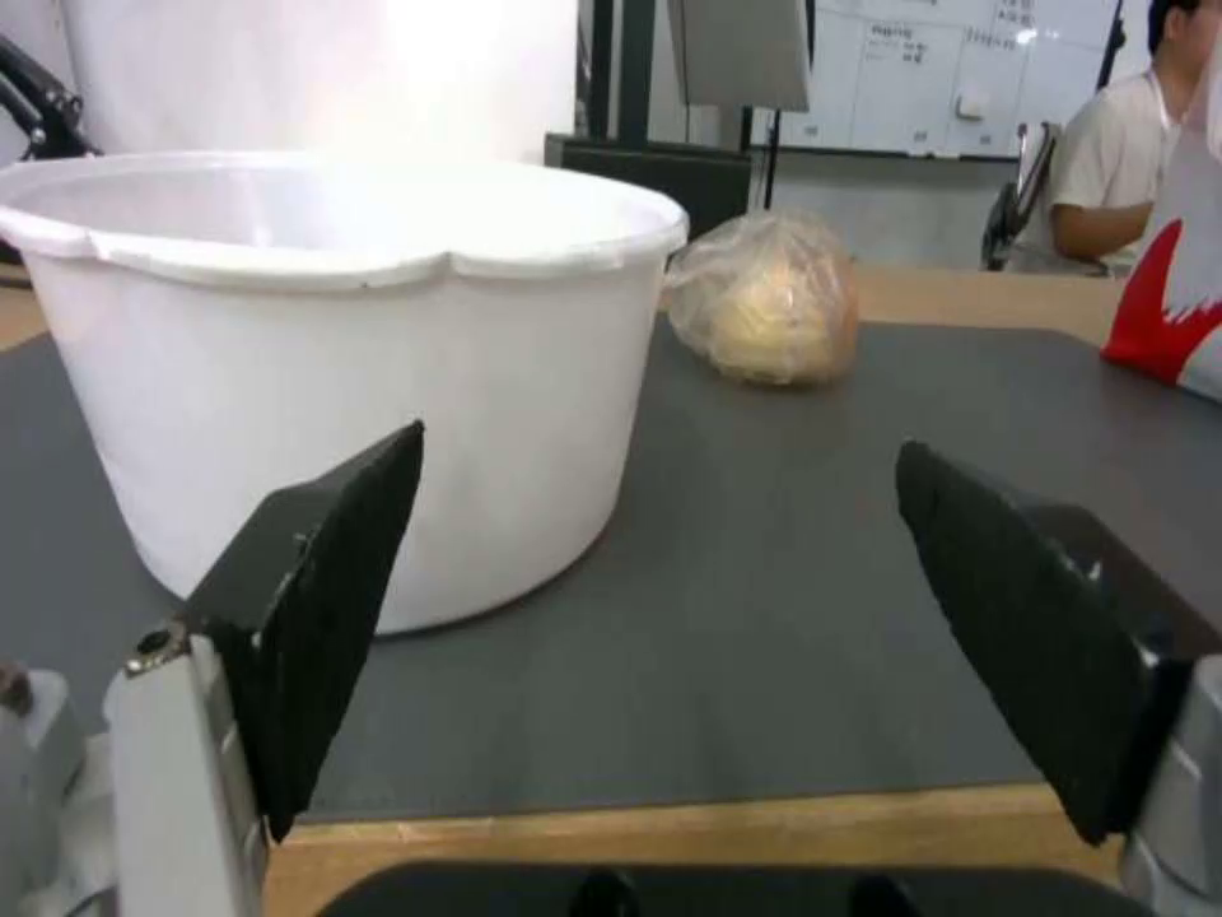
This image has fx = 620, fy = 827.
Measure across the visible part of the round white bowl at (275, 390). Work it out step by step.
True size ≈ 17.3 cm
Edge pixels: (71, 381), (637, 407)
Apparent size = √((637 − 71)² + (407 − 381)²) = 567 px
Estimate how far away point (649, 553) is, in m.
0.241
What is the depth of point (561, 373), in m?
0.183
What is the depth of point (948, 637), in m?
0.210
